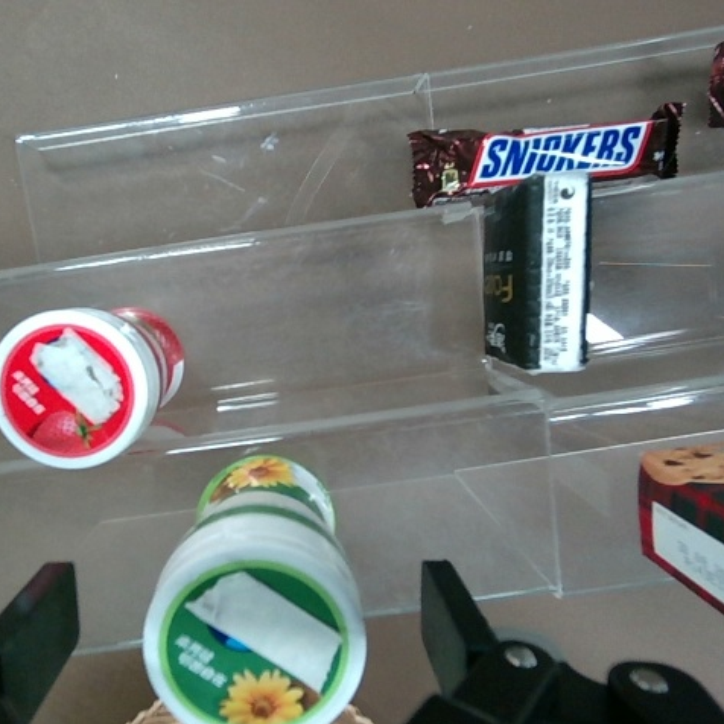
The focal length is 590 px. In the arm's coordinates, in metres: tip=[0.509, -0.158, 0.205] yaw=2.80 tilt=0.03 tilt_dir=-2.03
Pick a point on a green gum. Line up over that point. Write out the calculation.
Green gum: pixel (254, 610)
Spot straight below the gripper: (251, 567)
Error right in the image ~ 0.002 m
Error up in the image ~ -0.002 m
Image right, in the arm's axes = (cos(yaw), sin(yaw)) = (cos(2.80), sin(2.80)) = (-0.942, 0.335)
Image up, in the arm's axes = (-sin(yaw), cos(yaw)) = (-0.335, -0.942)
Move = error right * image right + error up * image up = 0.002 * (-0.942, 0.335) + (-0.002) * (-0.335, -0.942) = (-0.001, 0.003) m
Goal = tip + move = (0.509, -0.158) + (-0.001, 0.003) = (0.508, -0.155) m
Distance to move = sqrt((-0.001)**2 + 0.003**2) = 0.003 m
Lined up already (within 0.02 m)? 0.003 < 0.02, so yes
